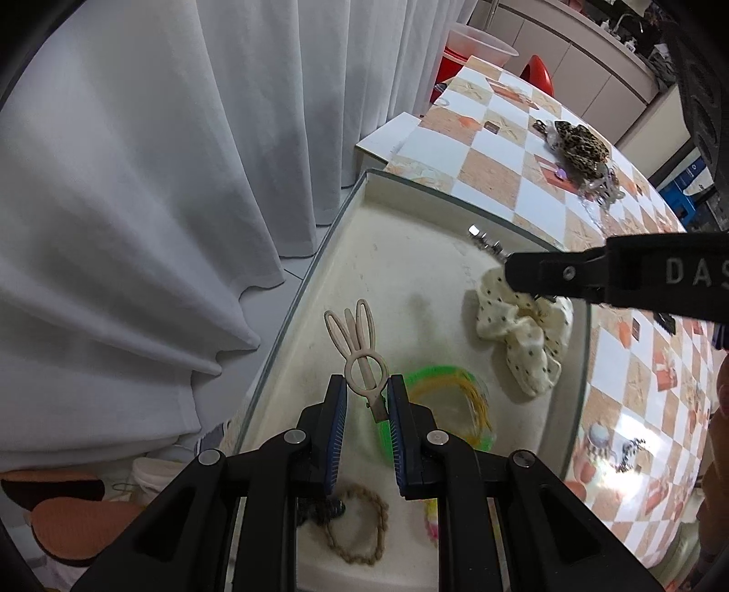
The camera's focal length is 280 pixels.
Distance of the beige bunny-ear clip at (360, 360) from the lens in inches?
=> 5.0 inches
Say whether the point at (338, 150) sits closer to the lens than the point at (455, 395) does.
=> no
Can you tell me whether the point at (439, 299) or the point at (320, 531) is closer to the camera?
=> the point at (320, 531)
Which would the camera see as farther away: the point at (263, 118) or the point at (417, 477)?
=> the point at (263, 118)
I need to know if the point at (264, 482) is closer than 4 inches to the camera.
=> yes
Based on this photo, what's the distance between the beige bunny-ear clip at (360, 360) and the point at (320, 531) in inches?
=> 5.0 inches
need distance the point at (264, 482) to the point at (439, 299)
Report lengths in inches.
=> 6.7 inches
